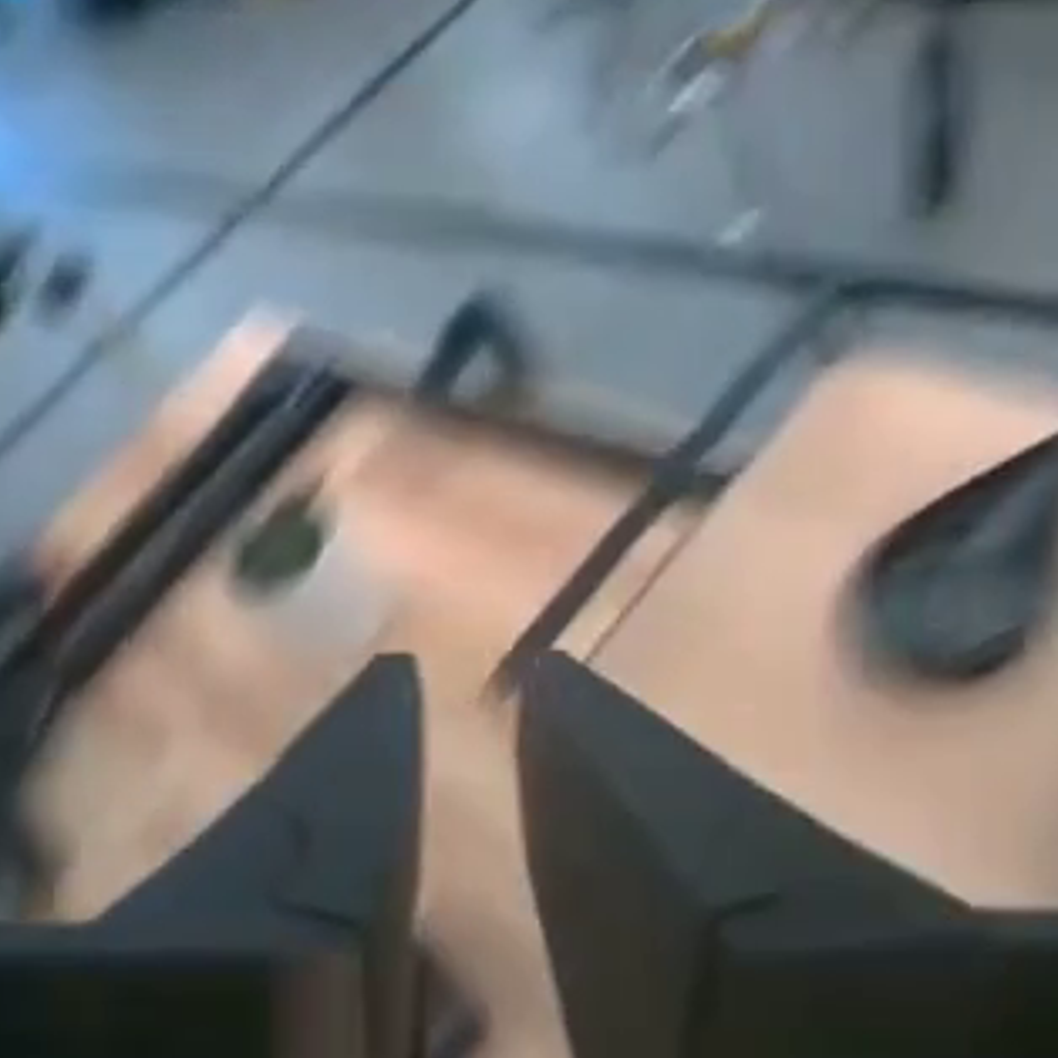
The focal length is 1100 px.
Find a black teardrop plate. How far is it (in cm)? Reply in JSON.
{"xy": [958, 581], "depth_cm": 32.3}
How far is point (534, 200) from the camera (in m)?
2.431
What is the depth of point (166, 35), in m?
4.255
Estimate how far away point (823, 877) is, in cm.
6.3
